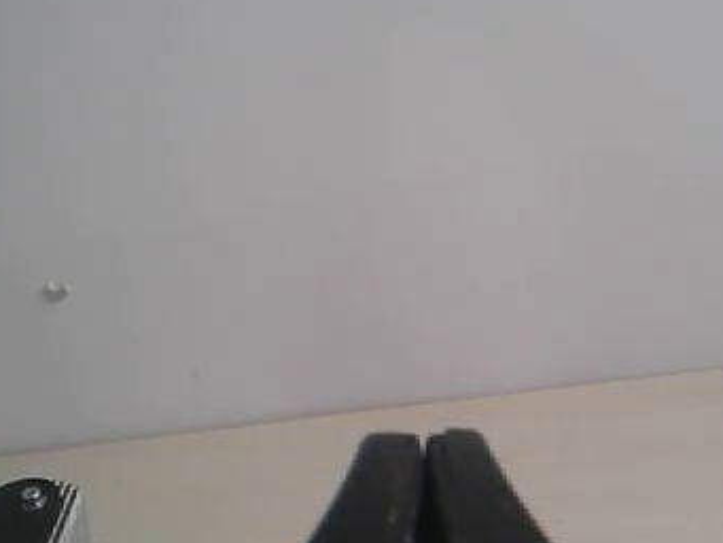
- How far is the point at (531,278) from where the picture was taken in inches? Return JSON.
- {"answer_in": 26.8}
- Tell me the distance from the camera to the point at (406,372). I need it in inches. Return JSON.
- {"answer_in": 28.8}
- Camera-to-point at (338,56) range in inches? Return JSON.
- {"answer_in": 25.9}
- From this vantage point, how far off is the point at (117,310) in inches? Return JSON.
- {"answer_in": 30.4}
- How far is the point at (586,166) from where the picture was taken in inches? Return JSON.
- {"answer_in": 25.3}
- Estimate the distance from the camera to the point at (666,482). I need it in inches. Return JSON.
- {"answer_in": 22.1}
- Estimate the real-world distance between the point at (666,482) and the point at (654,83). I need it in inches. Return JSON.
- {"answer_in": 9.1}
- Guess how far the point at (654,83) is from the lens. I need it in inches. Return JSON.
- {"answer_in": 24.2}
